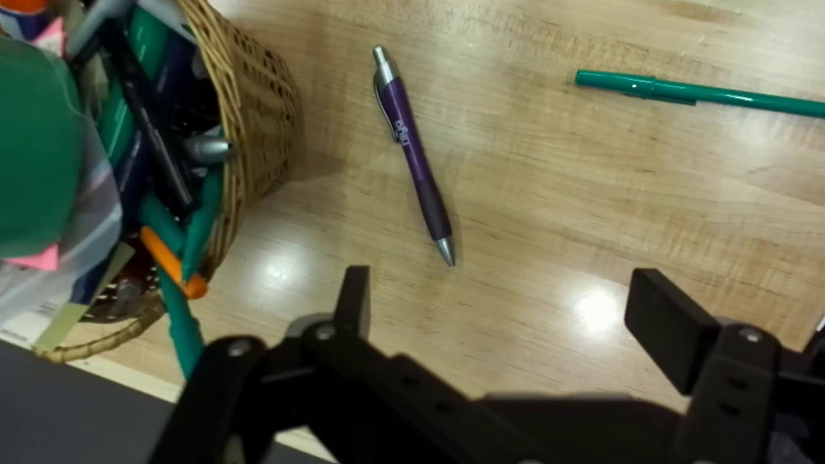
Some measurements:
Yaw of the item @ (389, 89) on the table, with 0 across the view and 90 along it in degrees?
Approx. 70 deg.
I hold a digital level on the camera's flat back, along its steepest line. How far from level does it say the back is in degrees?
Approx. 18 deg.
